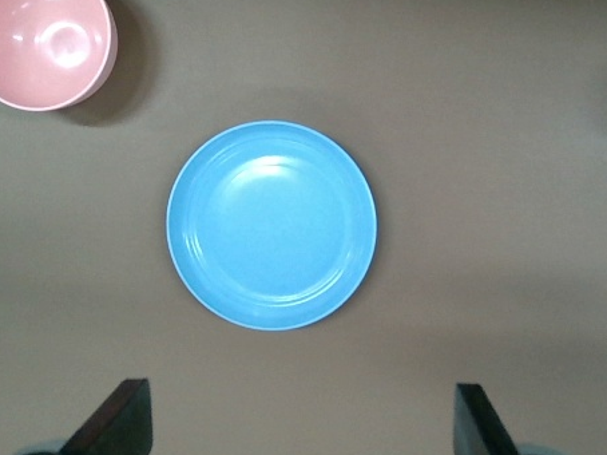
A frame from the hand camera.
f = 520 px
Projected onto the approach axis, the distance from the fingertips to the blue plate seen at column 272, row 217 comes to 34.7 cm.
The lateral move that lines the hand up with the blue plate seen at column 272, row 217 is 5.4 cm left.
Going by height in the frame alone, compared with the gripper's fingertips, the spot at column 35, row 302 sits higher.
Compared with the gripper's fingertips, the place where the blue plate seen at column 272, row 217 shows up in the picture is higher.
